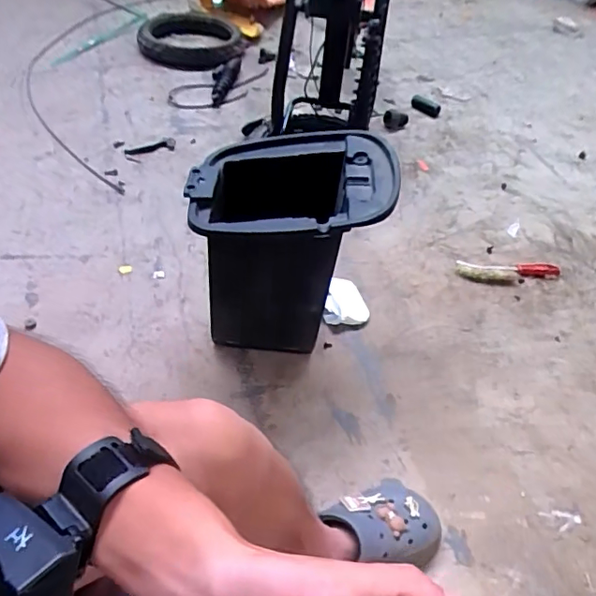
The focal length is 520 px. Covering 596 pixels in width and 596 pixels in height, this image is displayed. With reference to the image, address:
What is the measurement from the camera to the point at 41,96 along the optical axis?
147.5 cm

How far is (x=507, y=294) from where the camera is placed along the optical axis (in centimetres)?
108.3

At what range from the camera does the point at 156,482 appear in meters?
0.287

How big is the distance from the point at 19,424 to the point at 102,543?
89 mm

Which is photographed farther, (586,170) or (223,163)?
(586,170)

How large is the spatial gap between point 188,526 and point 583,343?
977 mm

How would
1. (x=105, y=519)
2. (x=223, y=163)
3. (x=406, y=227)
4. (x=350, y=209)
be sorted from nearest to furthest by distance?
(x=105, y=519), (x=350, y=209), (x=223, y=163), (x=406, y=227)

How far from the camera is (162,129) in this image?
4.412 feet

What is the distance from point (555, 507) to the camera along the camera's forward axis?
79.5 cm

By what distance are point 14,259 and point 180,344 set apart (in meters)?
0.407

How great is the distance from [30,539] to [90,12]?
1.917 meters

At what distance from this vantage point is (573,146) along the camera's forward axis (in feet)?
4.891

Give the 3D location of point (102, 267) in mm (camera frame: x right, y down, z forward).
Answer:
(-389, -61, 1043)

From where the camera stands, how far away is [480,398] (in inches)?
36.09

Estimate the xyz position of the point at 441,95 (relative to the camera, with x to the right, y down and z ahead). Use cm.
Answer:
(43.1, -60.7, 156.7)

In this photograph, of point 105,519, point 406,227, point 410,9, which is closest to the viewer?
point 105,519

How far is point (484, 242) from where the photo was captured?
1.184 metres

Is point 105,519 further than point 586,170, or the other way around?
point 586,170

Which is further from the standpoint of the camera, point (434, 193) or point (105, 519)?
point (434, 193)

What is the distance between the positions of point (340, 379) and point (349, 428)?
9.3 centimetres

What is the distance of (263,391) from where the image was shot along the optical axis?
891mm

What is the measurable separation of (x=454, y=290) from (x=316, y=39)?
1055 millimetres

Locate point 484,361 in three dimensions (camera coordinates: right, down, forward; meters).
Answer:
(0.345, 0.117, 0.972)
